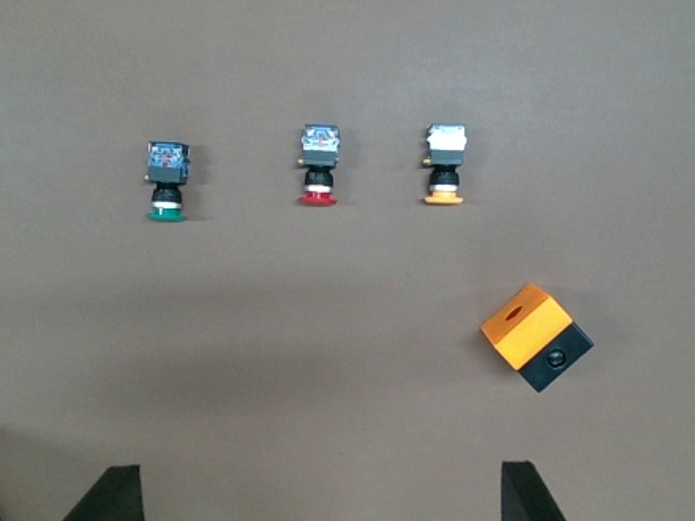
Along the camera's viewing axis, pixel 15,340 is 66.7 cm out.
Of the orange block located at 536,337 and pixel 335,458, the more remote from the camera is pixel 335,458.
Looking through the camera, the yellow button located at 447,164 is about 60.1 cm away.
